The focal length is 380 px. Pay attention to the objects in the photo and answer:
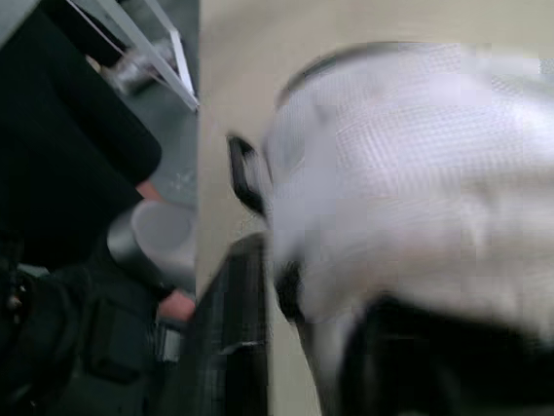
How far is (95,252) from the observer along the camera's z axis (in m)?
0.360

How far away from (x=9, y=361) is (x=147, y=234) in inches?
7.20

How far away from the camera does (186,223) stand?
417 mm

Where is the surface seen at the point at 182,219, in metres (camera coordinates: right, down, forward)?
(-0.105, 0.013, 0.418)

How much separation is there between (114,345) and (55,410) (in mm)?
59

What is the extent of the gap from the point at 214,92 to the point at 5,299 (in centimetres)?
17.4

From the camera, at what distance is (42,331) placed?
0.750 feet

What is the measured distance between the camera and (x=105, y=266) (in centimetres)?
34.7

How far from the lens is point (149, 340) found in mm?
325

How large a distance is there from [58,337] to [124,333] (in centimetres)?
6.4

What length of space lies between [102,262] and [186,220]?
101mm

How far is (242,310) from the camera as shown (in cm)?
6.7

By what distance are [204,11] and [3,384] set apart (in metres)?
0.297

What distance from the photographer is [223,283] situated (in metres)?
0.074

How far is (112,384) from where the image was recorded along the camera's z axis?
27.0 cm

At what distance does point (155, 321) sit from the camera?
1.172 ft

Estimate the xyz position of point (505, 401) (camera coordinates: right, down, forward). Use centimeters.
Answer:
(4.2, 3.5, 6.7)

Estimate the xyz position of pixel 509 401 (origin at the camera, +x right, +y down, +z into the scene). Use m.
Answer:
(0.042, 0.035, 0.067)
